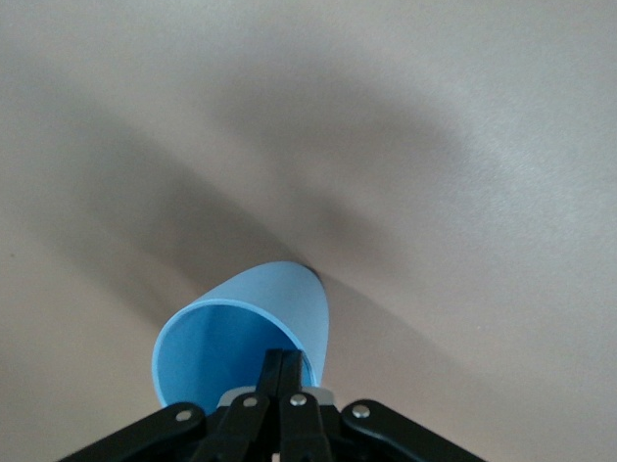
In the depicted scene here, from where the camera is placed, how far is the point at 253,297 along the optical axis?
174mm

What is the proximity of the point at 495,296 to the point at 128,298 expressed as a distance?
0.267 meters

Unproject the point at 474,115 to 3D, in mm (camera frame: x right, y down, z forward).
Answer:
(92, -65, 210)

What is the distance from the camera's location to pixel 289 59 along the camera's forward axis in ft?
0.749

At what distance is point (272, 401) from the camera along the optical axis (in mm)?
124

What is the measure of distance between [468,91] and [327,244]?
0.122 meters

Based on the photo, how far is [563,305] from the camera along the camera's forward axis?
0.220m

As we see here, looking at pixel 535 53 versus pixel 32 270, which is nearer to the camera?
pixel 535 53

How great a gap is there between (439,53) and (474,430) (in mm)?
240

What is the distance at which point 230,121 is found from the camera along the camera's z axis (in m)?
0.246

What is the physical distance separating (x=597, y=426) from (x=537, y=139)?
0.592 feet

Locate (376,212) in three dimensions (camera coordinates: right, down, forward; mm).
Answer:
(42, -11, 236)

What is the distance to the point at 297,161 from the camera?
0.791ft

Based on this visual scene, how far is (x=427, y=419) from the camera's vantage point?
259 millimetres

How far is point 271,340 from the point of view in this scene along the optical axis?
0.816ft

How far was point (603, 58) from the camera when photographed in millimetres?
189

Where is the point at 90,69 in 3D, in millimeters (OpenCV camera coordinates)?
(-152, -113, 263)

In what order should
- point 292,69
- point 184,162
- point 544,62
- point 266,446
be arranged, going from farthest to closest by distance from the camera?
point 184,162 → point 292,69 → point 544,62 → point 266,446

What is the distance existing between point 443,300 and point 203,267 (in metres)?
0.167

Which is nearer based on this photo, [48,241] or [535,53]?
[535,53]

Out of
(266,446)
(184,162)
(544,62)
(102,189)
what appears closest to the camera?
(266,446)

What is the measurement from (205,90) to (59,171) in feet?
0.459

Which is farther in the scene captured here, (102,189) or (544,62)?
(102,189)
